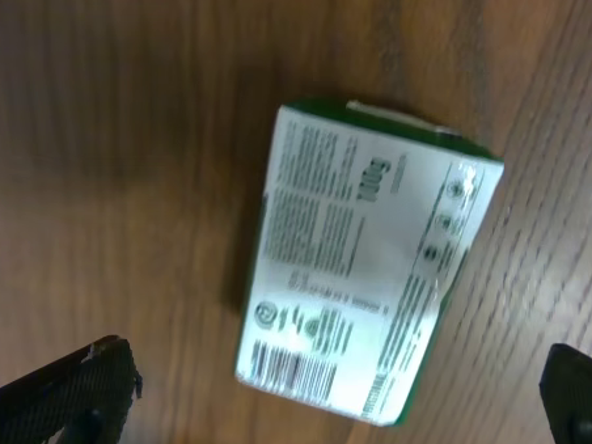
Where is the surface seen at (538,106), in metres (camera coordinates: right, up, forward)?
(0.068, 0.032, 0.112)

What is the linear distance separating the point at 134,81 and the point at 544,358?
16.2cm

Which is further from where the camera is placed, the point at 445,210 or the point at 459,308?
the point at 459,308

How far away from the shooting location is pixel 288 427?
172 millimetres

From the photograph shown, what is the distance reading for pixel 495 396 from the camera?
14.6cm

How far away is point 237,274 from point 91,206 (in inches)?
2.26

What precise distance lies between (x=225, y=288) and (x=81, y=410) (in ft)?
0.247

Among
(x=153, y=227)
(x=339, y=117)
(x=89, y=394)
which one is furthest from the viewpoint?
(x=153, y=227)

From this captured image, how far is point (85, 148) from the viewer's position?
0.490 feet

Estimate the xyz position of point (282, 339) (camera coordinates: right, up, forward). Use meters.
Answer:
(-0.004, -0.034, 0.123)

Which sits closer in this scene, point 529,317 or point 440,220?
point 440,220

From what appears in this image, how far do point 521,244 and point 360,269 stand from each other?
55mm

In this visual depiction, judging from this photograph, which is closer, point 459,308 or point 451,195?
point 451,195

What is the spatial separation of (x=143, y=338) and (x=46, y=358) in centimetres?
5.0

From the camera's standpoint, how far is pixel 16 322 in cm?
18.5

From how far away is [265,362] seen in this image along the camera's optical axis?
0.128 metres

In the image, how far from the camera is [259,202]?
14.1 centimetres

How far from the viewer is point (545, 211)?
121mm

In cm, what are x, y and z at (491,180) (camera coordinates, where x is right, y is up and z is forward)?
(4.6, 1.0, 9.7)

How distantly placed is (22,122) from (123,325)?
8.1cm

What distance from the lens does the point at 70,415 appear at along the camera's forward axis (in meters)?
0.079

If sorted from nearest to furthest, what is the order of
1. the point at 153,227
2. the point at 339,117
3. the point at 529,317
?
1. the point at 339,117
2. the point at 529,317
3. the point at 153,227

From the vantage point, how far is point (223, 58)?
12.8cm
